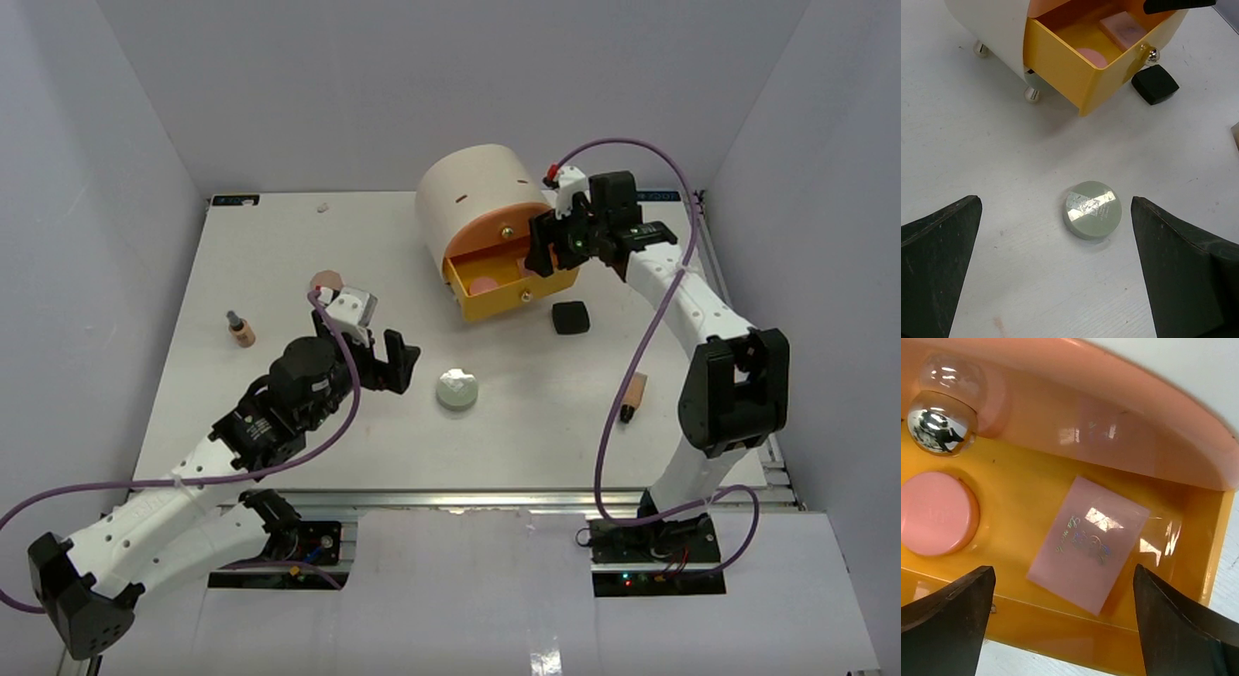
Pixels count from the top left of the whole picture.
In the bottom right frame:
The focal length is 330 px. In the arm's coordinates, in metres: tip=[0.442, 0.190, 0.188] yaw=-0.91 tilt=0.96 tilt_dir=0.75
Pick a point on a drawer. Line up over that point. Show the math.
Drawer: pixel (1060, 625)
Spot straight below the gripper: (1077, 570)
Offset right in the picture ~ -0.008 m
Offset up in the picture ~ -0.032 m
Picture right, in the arm's axes = (cos(yaw), sin(yaw)) = (cos(-0.91), sin(-0.91)) = (0.614, -0.790)
Picture up, in the arm's axes = (-sin(yaw), cos(yaw)) = (0.790, 0.614)
Move = offset right * picture right + offset up * picture up = -0.008 * (0.614, -0.790) + (-0.032) * (0.790, 0.614) = (-0.030, -0.013) m
Goal = tip + move = (0.442, 0.190) + (-0.030, -0.013) = (0.412, 0.177) m
Distance to move = sqrt((-0.030)**2 + (-0.013)**2) = 0.033 m
Lined up to begin with (within 0.02 m)? 0.033 >= 0.02, so no
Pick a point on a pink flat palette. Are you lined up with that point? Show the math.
Pink flat palette: pixel (1089, 540)
Spot straight below the gripper: (1077, 570)
Offset right in the picture ~ 0.008 m
Offset up in the picture ~ 0.018 m
Picture right, in the arm's axes = (cos(yaw), sin(yaw)) = (cos(-0.91), sin(-0.91)) = (0.614, -0.790)
Picture up, in the arm's axes = (-sin(yaw), cos(yaw)) = (0.790, 0.614)
Move = offset right * picture right + offset up * picture up = 0.008 * (0.614, -0.790) + 0.018 * (0.790, 0.614) = (0.019, 0.005) m
Goal = tip + move = (0.442, 0.190) + (0.019, 0.005) = (0.461, 0.195) m
Distance to move = sqrt(0.019**2 + 0.005**2) = 0.01965 m
Lined up (within 0.02 m)? 0.01965 < 0.02, so yes
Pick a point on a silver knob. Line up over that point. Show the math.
Silver knob: pixel (940, 425)
Spot straight below the gripper: (1077, 570)
Offset right in the picture ~ -0.033 m
Offset up in the picture ~ 0.049 m
Picture right, in the arm's axes = (cos(yaw), sin(yaw)) = (cos(-0.91), sin(-0.91)) = (0.614, -0.790)
Picture up, in the arm's axes = (-sin(yaw), cos(yaw)) = (0.790, 0.614)
Move = offset right * picture right + offset up * picture up = -0.033 * (0.614, -0.790) + 0.049 * (0.790, 0.614) = (0.018, 0.056) m
Goal = tip + move = (0.442, 0.190) + (0.018, 0.056) = (0.460, 0.246) m
Distance to move = sqrt(0.018**2 + 0.056**2) = 0.059 m
Lined up to begin with (within 0.02 m)? 0.059 >= 0.02, so no
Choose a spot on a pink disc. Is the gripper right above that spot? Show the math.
Pink disc: pixel (934, 513)
Spot straight below the gripper: (1077, 570)
Offset right in the picture ~ -0.091 m
Offset up in the picture ~ 0.035 m
Picture right, in the arm's axes = (cos(yaw), sin(yaw)) = (cos(-0.91), sin(-0.91)) = (0.614, -0.790)
Picture up, in the arm's axes = (-sin(yaw), cos(yaw)) = (0.790, 0.614)
Move = offset right * picture right + offset up * picture up = -0.091 * (0.614, -0.790) + 0.035 * (0.790, 0.614) = (-0.028, 0.093) m
Goal = tip + move = (0.442, 0.190) + (-0.028, 0.093) = (0.414, 0.283) m
Distance to move = sqrt((-0.028)**2 + 0.093**2) = 0.097 m
Lined up (within 0.02 m)? 0.097 >= 0.02, so no
